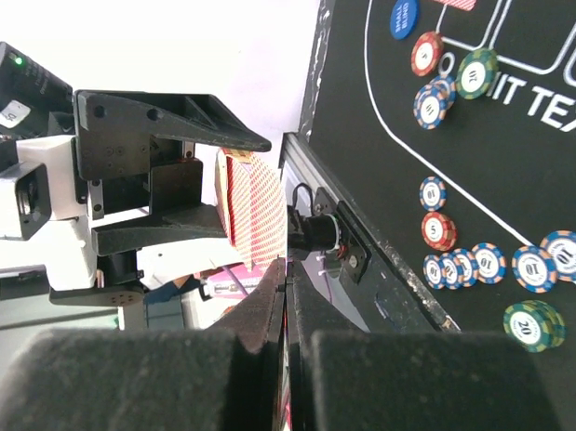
Depth to the spot at pixel <435, 93>, please. Tell me briefly.
Answer: Maybe 14.7 inches.
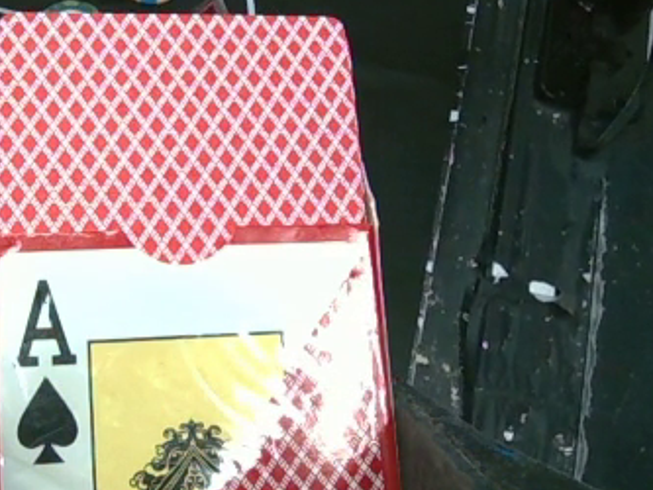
Depth to the spot at pixel <271, 467>, please. Tell me briefly.
Answer: Maybe 3.7 inches.
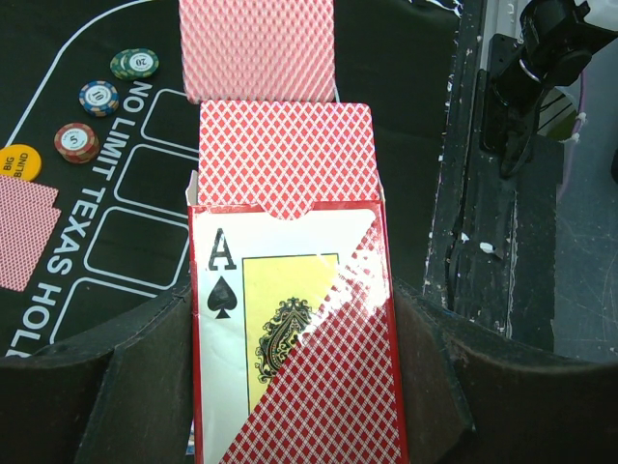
Depth to the spot at pixel <221, 335>, please. Tell me briefly.
Answer: Maybe 3.3 inches.
